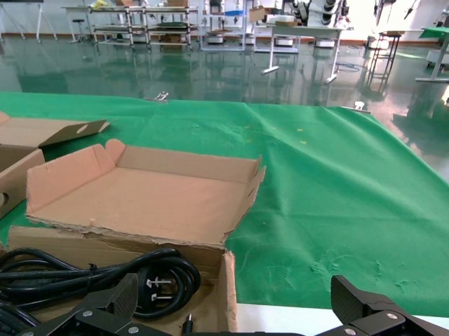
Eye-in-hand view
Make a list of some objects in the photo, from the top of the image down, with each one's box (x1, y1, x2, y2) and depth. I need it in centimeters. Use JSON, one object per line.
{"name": "metal shelf rack", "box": [199, 0, 248, 51], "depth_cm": 433.0}
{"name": "brown cardboard box", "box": [249, 6, 265, 22], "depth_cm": 304.5}
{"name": "metal shelf rack", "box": [89, 6, 198, 50], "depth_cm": 465.5}
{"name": "metal shelf rack", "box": [253, 24, 300, 54], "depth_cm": 406.7}
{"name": "white folding table", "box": [262, 25, 343, 83], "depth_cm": 267.8}
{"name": "brown cardboard box", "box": [161, 34, 183, 50], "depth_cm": 453.5}
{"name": "green tablecloth", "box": [0, 93, 449, 316], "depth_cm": 39.3}
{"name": "brown cardboard box", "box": [0, 112, 108, 218], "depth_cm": 48.4}
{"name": "brown cardboard box", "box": [9, 139, 265, 335], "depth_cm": 33.9}
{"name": "black power cable", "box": [0, 248, 201, 319], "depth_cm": 24.7}

